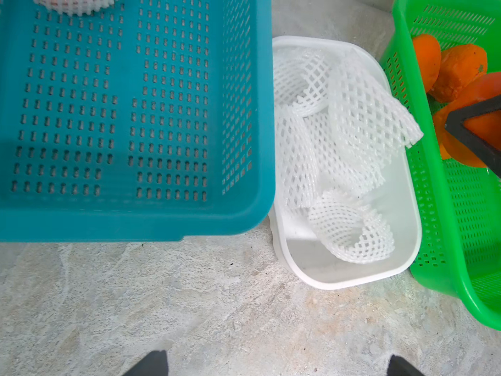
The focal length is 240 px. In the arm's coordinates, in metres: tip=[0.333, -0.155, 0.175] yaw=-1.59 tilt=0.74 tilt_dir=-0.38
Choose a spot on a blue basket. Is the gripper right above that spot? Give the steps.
Blue basket: pixel (111, 112)
Where the gripper would land: (232, 309)
Error right in the image ≈ -0.130 m
Error up in the image ≈ 0.183 m
Image right, in the arm's axes = (cos(yaw), sin(yaw)) = (cos(-1.59), sin(-1.59)) = (-0.019, -1.000)
Image up, in the arm's axes = (-sin(yaw), cos(yaw)) = (1.000, -0.019)
Move = error right * image right + error up * image up = -0.130 * (-0.019, -1.000) + 0.183 * (1.000, -0.019) = (0.185, 0.127) m
Target = tip + move = (0.333, -0.155) + (0.185, 0.127) = (0.518, -0.028) m
Distance to move = sqrt(0.185^2 + 0.127^2) = 0.224 m
Lined up (within 0.02 m)? 0.224 >= 0.02, so no
